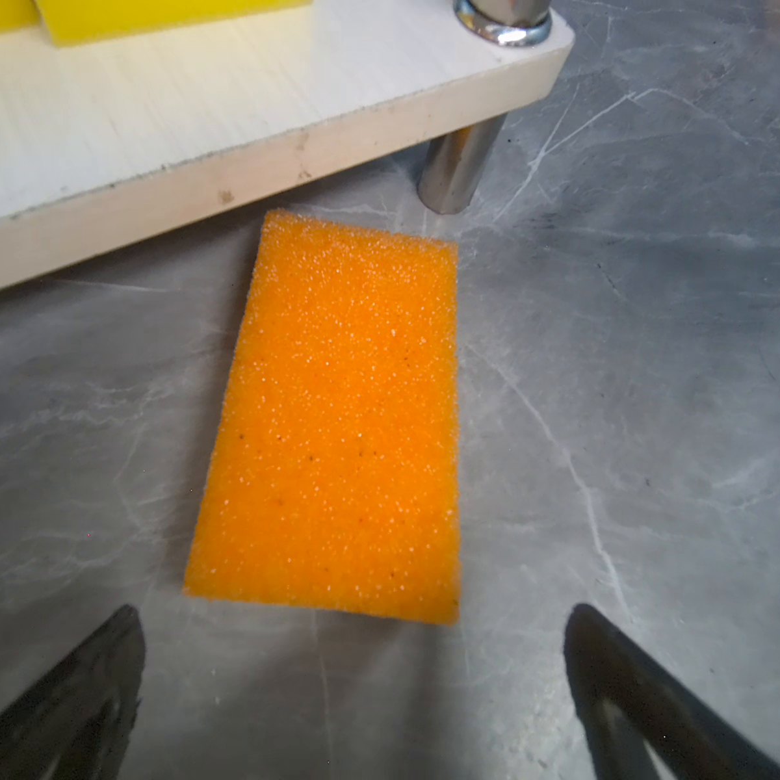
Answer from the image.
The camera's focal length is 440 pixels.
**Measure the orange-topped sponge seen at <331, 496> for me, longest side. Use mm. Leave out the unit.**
112

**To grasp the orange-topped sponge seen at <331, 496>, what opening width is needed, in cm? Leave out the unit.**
6.7

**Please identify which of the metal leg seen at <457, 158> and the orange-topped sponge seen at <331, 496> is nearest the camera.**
orange-topped sponge

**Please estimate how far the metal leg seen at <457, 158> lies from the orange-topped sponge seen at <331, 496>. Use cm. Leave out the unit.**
13.0

